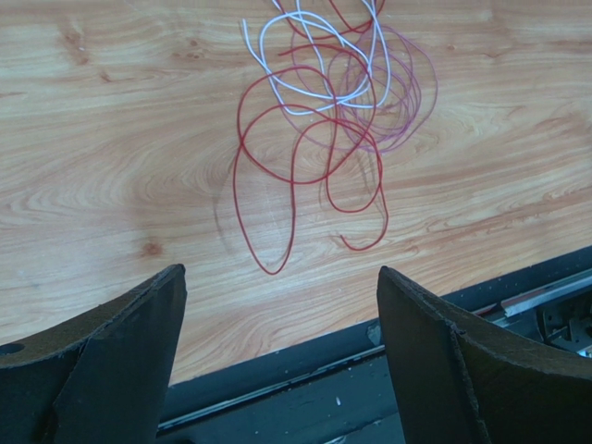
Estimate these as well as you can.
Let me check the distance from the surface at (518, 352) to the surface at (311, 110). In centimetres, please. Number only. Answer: 32.8
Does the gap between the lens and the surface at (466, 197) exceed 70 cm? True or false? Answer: False.
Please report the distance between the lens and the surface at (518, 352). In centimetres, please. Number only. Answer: 7.3
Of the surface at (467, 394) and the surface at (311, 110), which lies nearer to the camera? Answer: surface at (467, 394)
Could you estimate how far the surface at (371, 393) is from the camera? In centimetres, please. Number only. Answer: 40.0
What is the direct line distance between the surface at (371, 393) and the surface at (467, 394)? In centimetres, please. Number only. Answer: 35.4
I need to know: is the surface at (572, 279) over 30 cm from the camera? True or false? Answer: True.
